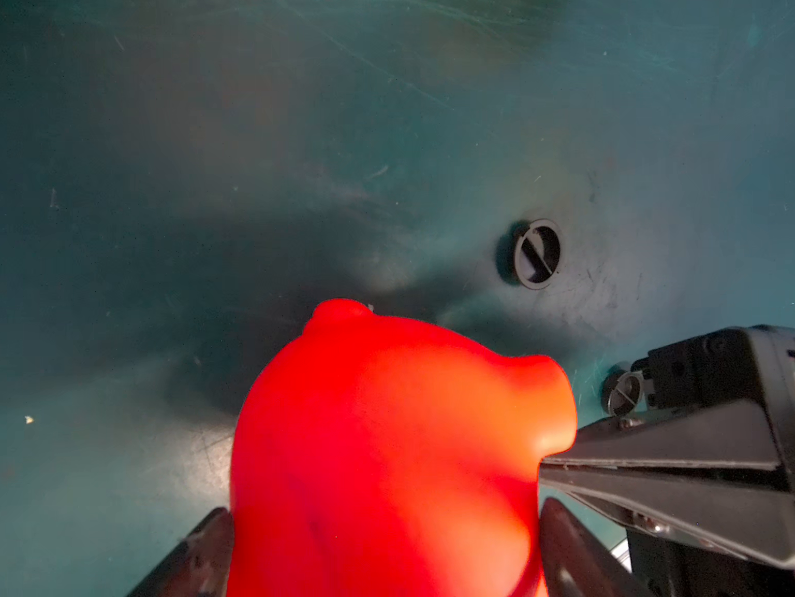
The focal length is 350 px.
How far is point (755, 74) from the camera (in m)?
0.233
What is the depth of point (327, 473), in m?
0.087
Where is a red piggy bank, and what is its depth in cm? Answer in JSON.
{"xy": [399, 429], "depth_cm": 8.9}
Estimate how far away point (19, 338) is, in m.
0.117
